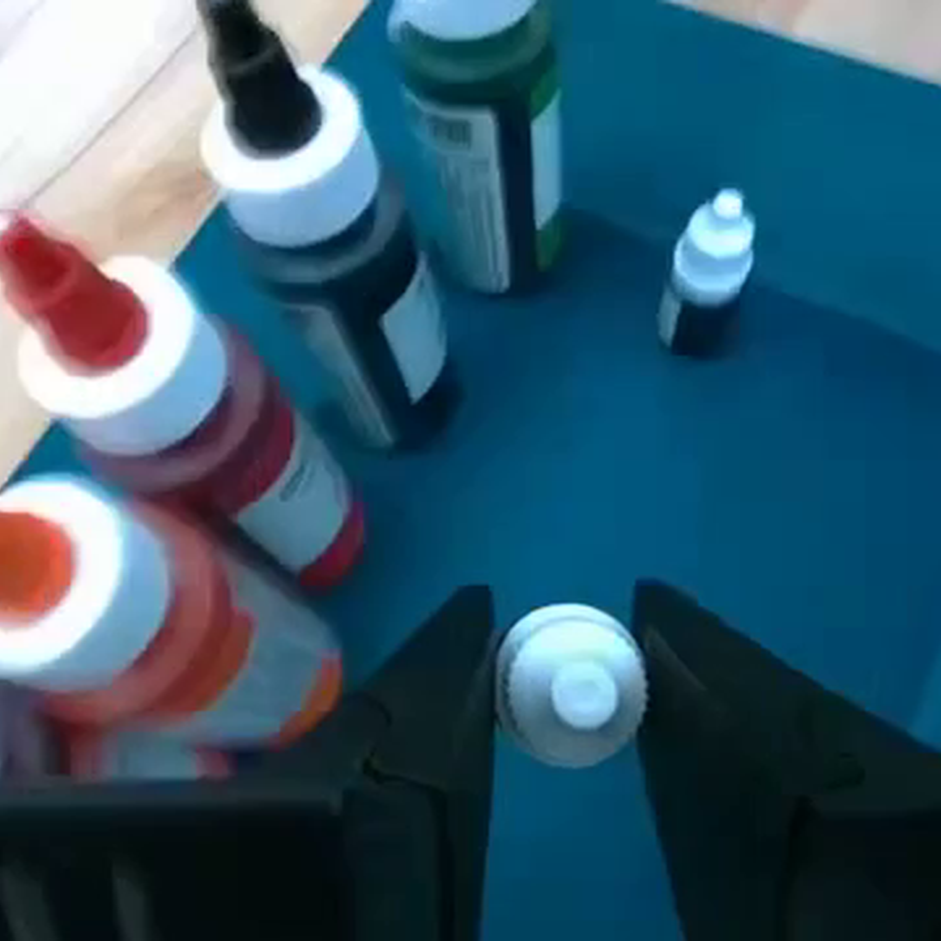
quick check: the white cap at (x=568, y=665) or the small white-capped bottle at (x=712, y=249) closer to cam? Format: JSON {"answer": "white cap"}
Would you mind estimating how wide the small white-capped bottle at (x=712, y=249) is in centimetres? Format: JSON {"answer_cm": 1.7}
Any idea how far the white cap at (x=568, y=665) is from the small white-capped bottle at (x=712, y=249) in centimetres? Format: JSON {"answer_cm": 12.4}
